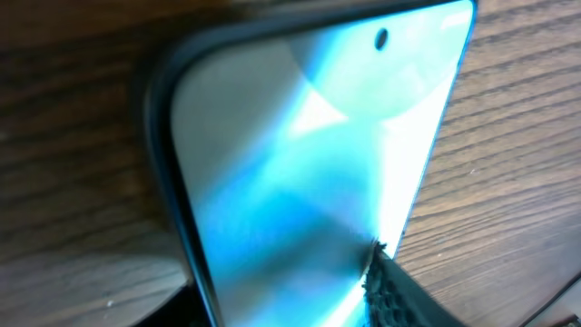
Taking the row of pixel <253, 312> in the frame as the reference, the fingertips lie above it.
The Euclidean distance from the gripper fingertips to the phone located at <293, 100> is 2.3 in.
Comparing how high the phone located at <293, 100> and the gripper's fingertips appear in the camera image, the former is higher.
